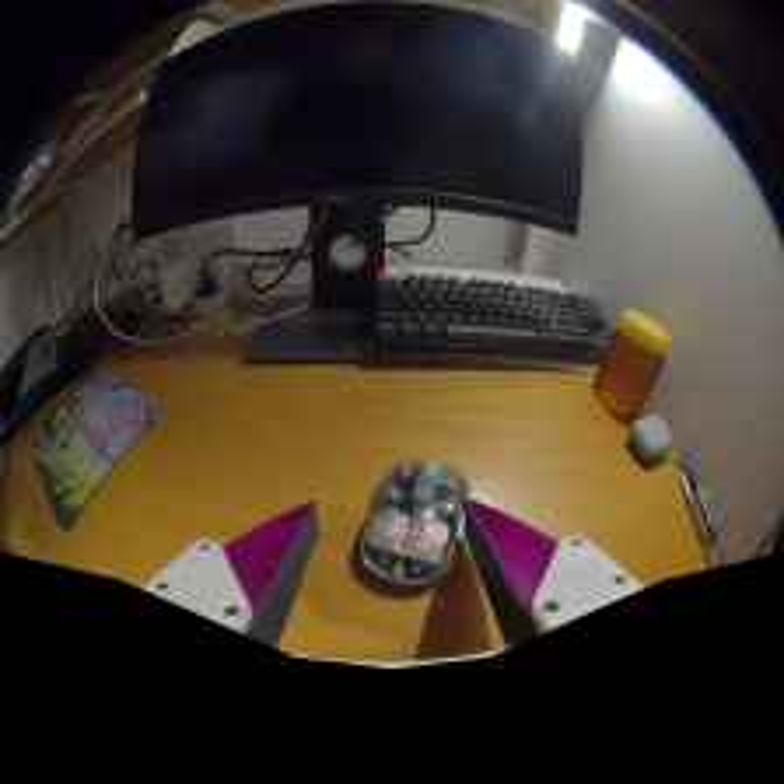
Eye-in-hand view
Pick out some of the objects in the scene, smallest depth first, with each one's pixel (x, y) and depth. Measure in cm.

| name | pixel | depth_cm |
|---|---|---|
| transparent computer mouse | [414, 523] | 15.5 |
| orange bottle | [631, 365] | 27.2 |
| black keyboard | [442, 320] | 34.0 |
| white power adapter | [176, 281] | 39.5 |

